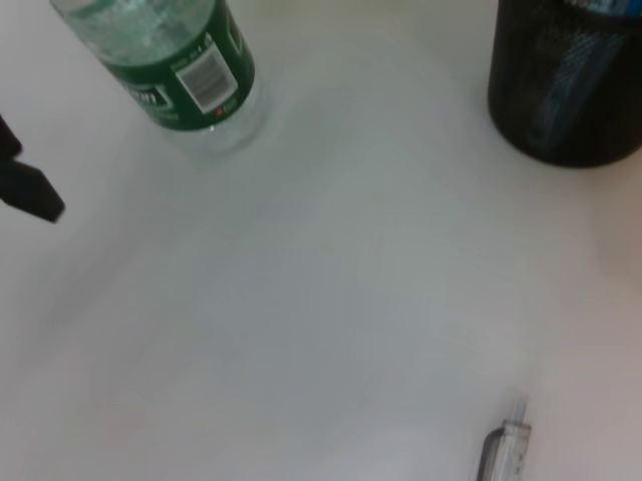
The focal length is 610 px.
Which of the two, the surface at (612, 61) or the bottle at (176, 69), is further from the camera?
The bottle at (176, 69).
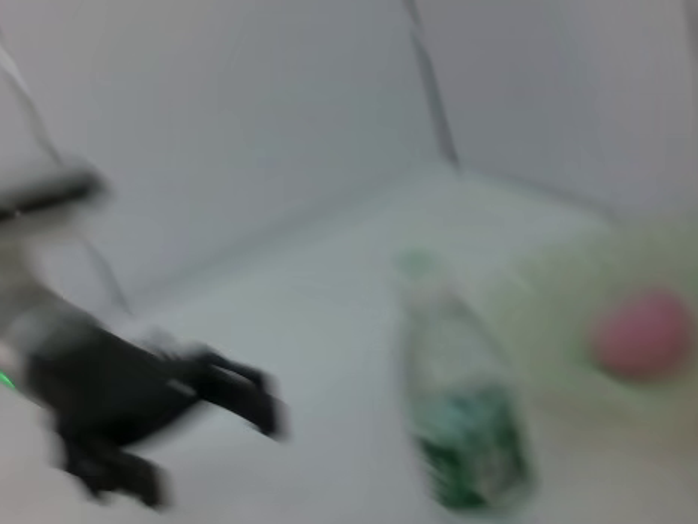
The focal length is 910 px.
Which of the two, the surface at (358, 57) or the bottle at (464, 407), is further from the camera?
The surface at (358, 57).
